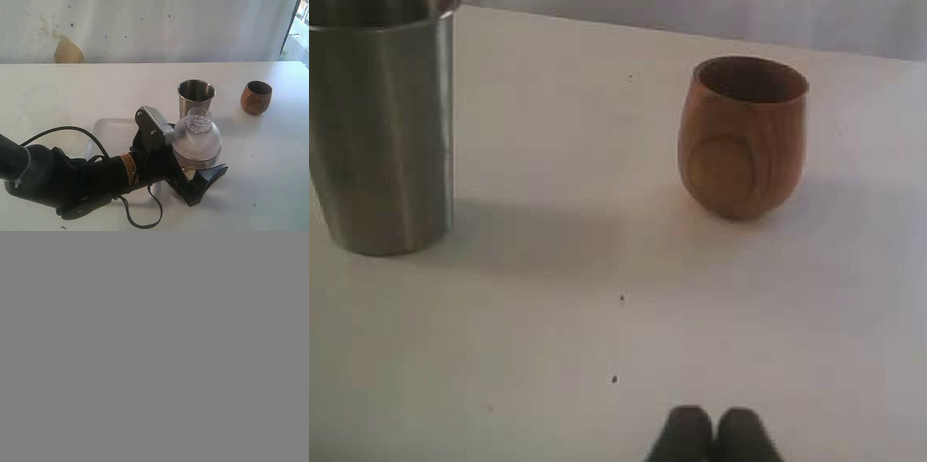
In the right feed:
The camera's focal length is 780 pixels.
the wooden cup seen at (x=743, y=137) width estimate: 7.1cm.
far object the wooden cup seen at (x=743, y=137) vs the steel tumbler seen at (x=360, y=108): The wooden cup.
